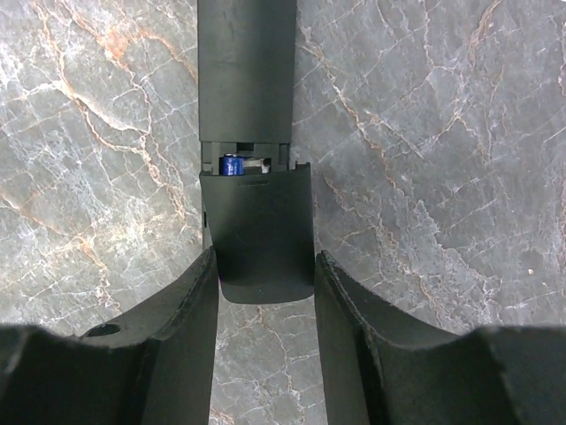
Question: Could you estimate how far the spot at pixel 121,119 is from the camera? I need it in inches. Number only.
Answer: 6.2

Question: Could you estimate how far the spot at pixel 115,64 is from the camera? I need it in inches. Number only.
Answer: 6.0

Question: Could you estimate how far the spot at pixel 175,312 is from the camera? I need it in inches. Number only.
Answer: 3.4

Question: Could you estimate how far the spot at pixel 416,228 is from the camera? I need it in inches. Number only.
Answer: 7.4

